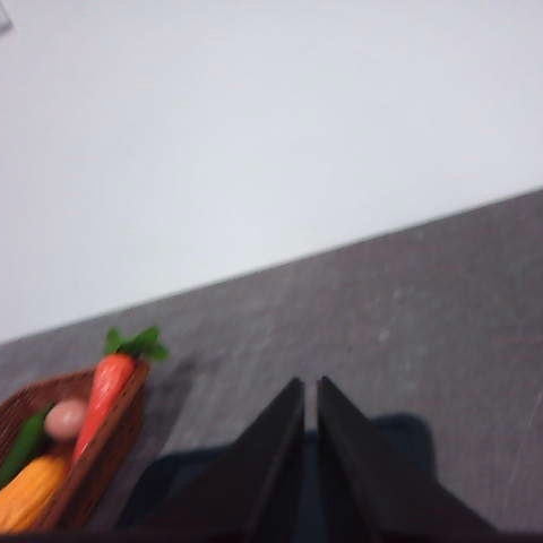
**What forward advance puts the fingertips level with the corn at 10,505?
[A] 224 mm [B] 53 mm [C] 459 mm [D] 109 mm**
A

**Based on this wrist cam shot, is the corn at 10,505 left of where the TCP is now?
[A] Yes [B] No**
A

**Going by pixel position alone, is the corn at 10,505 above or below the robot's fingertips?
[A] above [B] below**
B

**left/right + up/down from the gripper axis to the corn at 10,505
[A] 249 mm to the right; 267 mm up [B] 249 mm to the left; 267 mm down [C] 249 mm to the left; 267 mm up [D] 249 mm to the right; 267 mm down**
B

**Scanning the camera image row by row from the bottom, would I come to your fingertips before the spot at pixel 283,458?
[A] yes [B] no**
B

